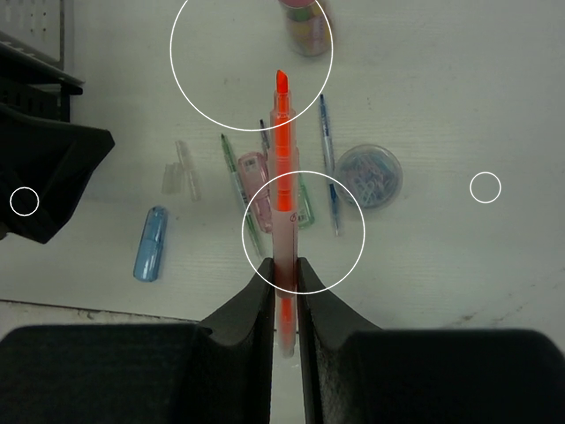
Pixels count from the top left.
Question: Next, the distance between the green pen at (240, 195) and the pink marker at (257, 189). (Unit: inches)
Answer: 0.9 inches.

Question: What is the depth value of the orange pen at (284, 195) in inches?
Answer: 4.7 inches.

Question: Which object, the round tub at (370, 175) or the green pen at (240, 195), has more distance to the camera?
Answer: The green pen.

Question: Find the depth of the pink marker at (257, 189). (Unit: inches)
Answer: 14.3 inches.

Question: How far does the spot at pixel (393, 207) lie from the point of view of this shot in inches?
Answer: 13.8 inches.

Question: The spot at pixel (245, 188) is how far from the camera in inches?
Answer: 14.7 inches.

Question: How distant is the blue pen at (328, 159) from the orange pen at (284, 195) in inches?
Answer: 9.7 inches.

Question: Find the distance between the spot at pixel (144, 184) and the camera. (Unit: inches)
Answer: 15.7 inches.

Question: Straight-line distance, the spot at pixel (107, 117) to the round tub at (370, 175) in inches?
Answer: 12.3 inches.

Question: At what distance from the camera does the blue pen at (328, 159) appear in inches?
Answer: 14.0 inches.

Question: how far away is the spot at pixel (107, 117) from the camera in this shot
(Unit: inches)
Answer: 15.9 inches.

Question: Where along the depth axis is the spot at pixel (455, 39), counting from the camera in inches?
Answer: 13.2 inches.

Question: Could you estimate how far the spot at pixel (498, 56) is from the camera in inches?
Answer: 13.0 inches.

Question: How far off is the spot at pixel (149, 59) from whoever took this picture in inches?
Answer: 15.5 inches.

